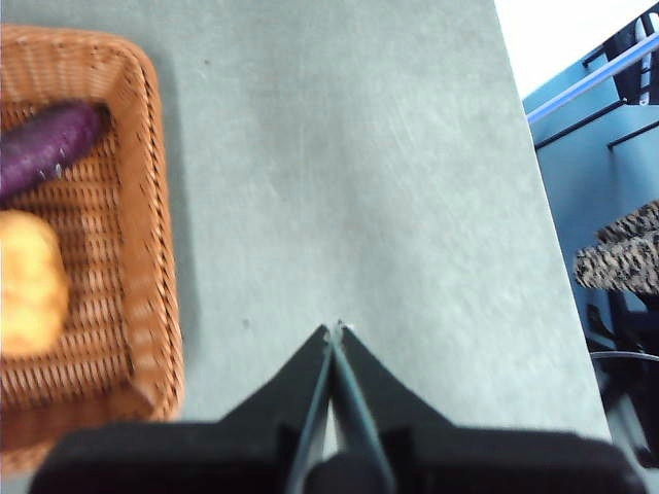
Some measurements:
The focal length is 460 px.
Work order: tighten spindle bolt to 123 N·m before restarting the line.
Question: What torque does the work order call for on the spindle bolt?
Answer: 123 N·m

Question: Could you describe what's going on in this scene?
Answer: A gray tabletop fills most of the view, with a brown woven basket at the left holding a purple item and a yellow-orange one. The dark tips of a gripper reach in from the bottom. Beyond the table's right edge there is a blue area with some dark objects and a black-and-white patterned item.

Question: Tell me the distance from the viewpoint to the spot at pixel [30, 293].
Answer: Approx. 11.4 inches

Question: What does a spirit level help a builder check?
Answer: It shows whether a surface is perfectly horizontal or vertical.

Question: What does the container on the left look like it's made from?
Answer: It appears to be woven wicker or a plastic imitation of it.

Question: In this picture, how far from the camera is the eggplant at pixel [46, 144]?
Answer: Approx. 12.8 inches

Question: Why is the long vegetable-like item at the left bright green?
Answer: It isn't green; it's dark purple.

